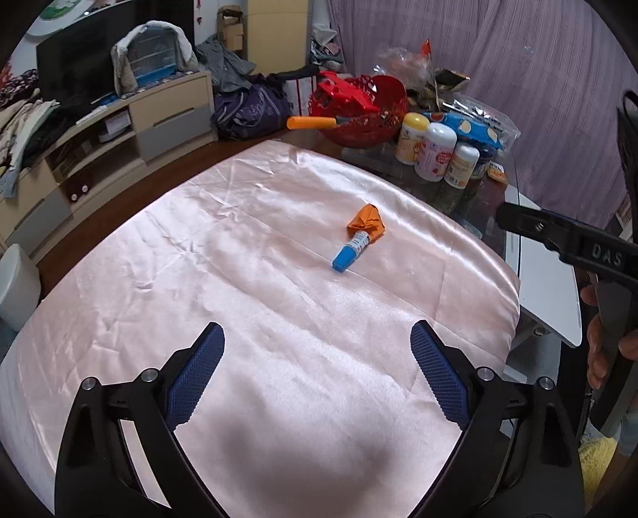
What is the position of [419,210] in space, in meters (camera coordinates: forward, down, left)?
(0.323, -0.065, -0.140)

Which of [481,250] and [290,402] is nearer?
[290,402]

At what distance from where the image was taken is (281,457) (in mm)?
148

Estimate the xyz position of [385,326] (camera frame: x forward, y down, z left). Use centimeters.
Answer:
(23.2, 7.0, -6.5)

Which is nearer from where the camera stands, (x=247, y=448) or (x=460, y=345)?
(x=247, y=448)

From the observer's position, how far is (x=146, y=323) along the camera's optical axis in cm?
20.9

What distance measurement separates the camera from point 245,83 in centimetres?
121.1

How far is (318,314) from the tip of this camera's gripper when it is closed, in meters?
0.109

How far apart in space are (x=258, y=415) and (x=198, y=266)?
0.176m

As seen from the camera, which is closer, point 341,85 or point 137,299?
point 137,299

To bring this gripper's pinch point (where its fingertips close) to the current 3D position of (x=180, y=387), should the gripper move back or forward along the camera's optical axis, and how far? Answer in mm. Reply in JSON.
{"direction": "back", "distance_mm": 66}

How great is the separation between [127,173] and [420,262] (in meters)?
1.445

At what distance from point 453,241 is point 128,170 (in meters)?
1.478

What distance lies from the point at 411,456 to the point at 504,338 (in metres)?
0.175

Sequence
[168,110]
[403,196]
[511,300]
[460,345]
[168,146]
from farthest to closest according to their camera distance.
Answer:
[168,146] → [168,110] → [403,196] → [511,300] → [460,345]

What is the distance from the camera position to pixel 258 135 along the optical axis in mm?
1328

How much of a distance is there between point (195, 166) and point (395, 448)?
1.398 m

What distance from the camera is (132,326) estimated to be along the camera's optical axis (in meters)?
0.203

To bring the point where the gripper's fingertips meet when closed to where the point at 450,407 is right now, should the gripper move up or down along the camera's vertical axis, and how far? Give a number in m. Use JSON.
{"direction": "down", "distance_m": 0.019}

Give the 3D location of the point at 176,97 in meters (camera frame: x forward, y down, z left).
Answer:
(0.940, -0.855, 0.766)

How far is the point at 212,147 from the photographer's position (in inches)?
50.47

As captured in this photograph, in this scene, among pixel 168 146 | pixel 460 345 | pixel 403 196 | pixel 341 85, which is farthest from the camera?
pixel 168 146

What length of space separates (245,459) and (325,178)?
374 millimetres

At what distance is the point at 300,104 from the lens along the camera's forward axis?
4.723 ft

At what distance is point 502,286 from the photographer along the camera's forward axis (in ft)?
0.858

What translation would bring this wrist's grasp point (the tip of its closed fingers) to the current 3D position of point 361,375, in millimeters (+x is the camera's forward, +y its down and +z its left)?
(70, 72, -38)

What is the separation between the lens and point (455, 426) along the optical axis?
164 millimetres
